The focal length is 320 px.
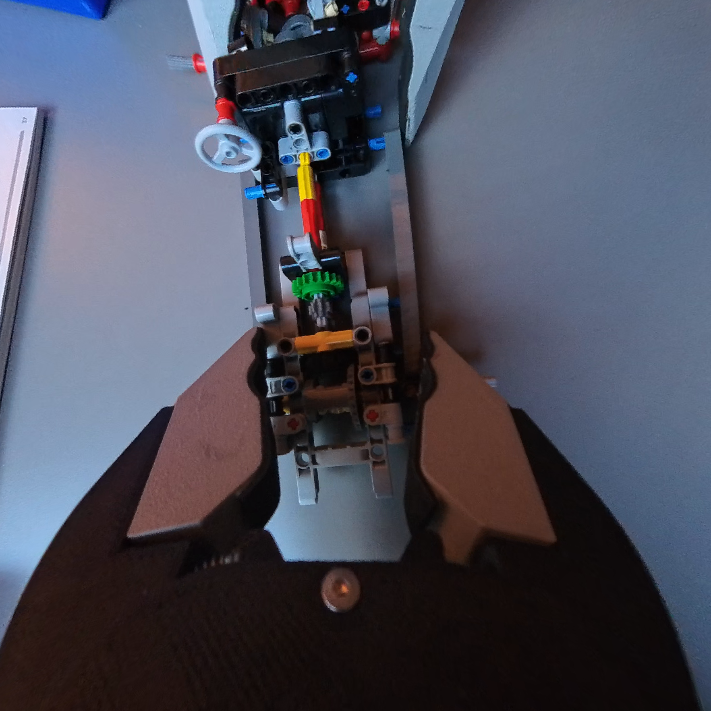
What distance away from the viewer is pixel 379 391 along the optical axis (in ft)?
0.437

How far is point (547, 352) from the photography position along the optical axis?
0.154 m

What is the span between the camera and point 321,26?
0.130 m

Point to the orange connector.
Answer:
(324, 341)

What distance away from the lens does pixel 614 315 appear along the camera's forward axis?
154 millimetres

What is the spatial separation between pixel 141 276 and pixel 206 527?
15.3 centimetres

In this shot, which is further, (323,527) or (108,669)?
(323,527)

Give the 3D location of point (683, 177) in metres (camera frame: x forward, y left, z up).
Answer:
(0.159, -0.152, 0.082)

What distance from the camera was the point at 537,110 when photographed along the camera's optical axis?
16.5cm

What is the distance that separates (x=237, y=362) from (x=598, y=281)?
0.164m

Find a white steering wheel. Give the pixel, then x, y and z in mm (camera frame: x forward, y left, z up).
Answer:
(227,148), at (122, 48, 77)

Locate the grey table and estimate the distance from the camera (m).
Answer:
(585, 227), 0.159 m

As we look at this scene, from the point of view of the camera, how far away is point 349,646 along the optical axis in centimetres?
4.3

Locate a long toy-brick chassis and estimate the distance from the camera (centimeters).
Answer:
(402, 227), 15.7 centimeters

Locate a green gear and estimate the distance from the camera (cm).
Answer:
(318, 284), 12.8 cm

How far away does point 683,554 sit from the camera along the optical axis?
0.466ft

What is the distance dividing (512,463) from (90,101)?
26.5 centimetres

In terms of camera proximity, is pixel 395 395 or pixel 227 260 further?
pixel 227 260

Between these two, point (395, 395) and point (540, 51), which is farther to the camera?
point (540, 51)

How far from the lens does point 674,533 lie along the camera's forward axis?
143mm

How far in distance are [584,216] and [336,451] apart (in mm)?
159

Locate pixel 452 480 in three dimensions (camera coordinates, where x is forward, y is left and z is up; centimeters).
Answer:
(7.1, -2.1, -2.7)
